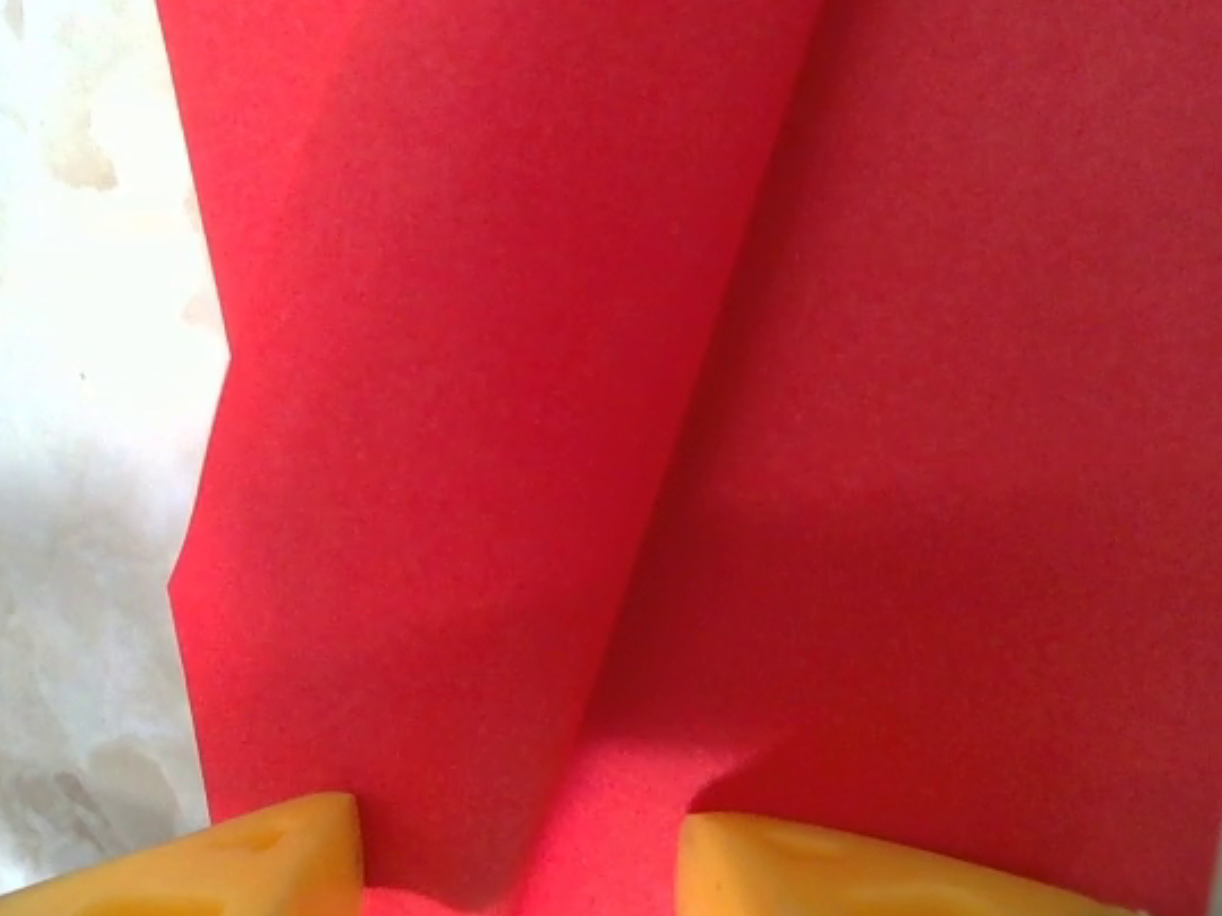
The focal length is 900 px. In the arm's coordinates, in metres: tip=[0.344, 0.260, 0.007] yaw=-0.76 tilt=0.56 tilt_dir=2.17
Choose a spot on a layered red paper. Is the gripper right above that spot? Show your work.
Layered red paper: pixel (742, 397)
Spot straight below the gripper: (541, 832)
Gap right in the image ≈ 0.017 m
Gap up in the image ≈ 0.048 m
Image right, in the arm's axes = (cos(yaw), sin(yaw)) = (cos(-0.76), sin(-0.76)) = (0.725, -0.689)
Image up, in the arm's axes = (-sin(yaw), cos(yaw)) = (0.689, 0.725)
Move = gap right · image right + gap up · image up = 0.017 · (0.725, -0.689) + 0.048 · (0.689, 0.725) = (0.045, 0.023) m
Target = tip + move = (0.344, 0.260) + (0.045, 0.023) = (0.389, 0.283) m
Distance to move = √(0.045² + 0.023²) = 0.051 m
Lined up (within 0.02 m)? 0.051 ≥ 0.02, so no
